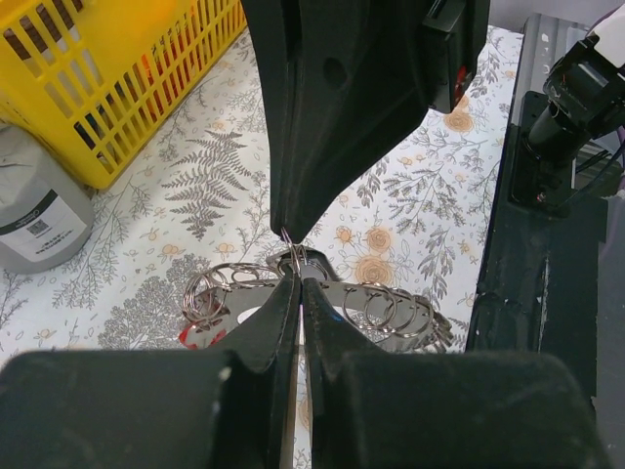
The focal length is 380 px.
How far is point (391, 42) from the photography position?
0.386ft

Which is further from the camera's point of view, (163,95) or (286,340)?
(163,95)

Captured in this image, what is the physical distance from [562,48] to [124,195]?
2.240 feet

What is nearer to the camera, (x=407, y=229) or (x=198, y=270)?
(x=198, y=270)

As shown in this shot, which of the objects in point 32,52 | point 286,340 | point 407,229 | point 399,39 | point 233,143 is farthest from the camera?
point 233,143

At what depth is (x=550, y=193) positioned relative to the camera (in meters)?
0.46

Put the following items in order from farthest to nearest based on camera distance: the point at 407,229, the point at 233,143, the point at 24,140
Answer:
the point at 233,143, the point at 407,229, the point at 24,140

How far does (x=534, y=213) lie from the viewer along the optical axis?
1.486ft

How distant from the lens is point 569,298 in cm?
40.5

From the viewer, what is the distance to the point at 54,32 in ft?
0.95

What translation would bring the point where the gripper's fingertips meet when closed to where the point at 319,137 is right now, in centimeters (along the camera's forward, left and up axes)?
(-2.1, -0.6, 5.2)

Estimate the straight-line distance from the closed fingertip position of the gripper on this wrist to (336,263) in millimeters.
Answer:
268

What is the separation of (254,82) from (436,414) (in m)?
0.56

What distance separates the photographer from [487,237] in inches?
17.16

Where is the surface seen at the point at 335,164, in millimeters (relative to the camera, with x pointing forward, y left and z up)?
(151, -12, 29)

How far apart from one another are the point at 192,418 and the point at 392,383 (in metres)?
0.02

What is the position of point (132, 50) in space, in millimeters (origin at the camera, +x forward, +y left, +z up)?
(376, 171, 186)

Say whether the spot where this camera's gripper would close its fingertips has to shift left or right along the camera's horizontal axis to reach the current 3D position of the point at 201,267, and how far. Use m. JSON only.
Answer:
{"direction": "left", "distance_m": 0.108}

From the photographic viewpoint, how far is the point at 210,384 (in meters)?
0.03

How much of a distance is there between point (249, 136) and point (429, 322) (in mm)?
379

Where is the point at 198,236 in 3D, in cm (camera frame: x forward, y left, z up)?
(42.2, 11.7, 0.1)

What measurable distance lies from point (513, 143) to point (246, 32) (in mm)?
419

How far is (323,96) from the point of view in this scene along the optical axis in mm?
118

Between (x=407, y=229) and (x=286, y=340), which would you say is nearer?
(x=286, y=340)

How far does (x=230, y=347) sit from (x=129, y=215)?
0.40m

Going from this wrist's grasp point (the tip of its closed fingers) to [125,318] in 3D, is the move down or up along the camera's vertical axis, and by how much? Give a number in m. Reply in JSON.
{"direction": "down", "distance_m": 0.061}

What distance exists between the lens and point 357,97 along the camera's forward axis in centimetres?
13.1
